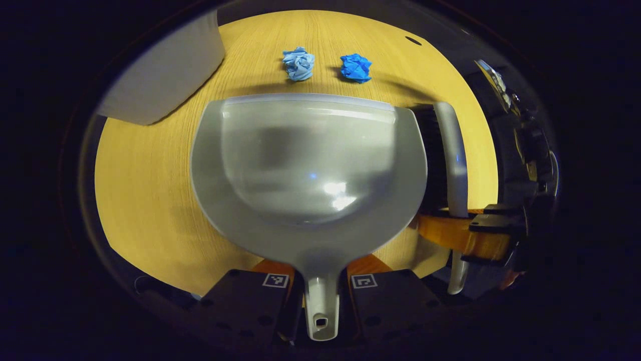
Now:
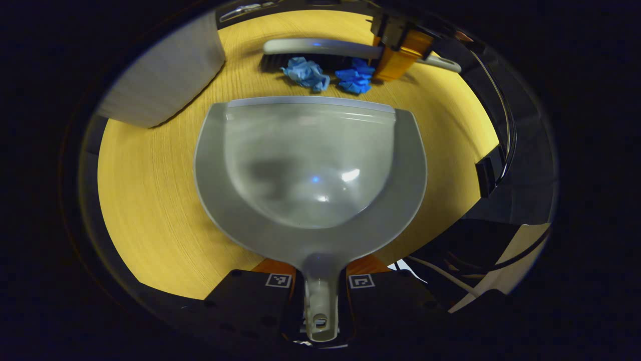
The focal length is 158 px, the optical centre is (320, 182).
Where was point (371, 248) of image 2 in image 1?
on the gripper
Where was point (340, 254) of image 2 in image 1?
on the gripper
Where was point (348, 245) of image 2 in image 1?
on the gripper
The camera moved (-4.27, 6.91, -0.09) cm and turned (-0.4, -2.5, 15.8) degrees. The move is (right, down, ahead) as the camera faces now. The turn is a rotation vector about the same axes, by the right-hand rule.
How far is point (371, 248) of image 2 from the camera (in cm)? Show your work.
Match in image 1: it moves with the camera, so can't triangulate
Depth ≈ 10.9 cm
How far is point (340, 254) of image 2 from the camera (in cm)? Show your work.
Match in image 1: it moves with the camera, so can't triangulate
Depth ≈ 11.0 cm
